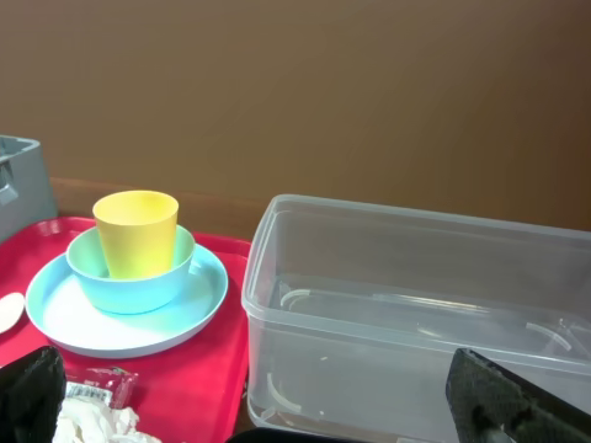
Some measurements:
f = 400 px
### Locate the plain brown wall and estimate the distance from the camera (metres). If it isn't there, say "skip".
column 360, row 85, 0.544 m

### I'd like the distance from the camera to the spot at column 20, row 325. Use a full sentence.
The image puts the spot at column 20, row 325 at a depth of 0.326 m.

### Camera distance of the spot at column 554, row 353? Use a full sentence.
The depth at the spot at column 554, row 353 is 0.378 m.

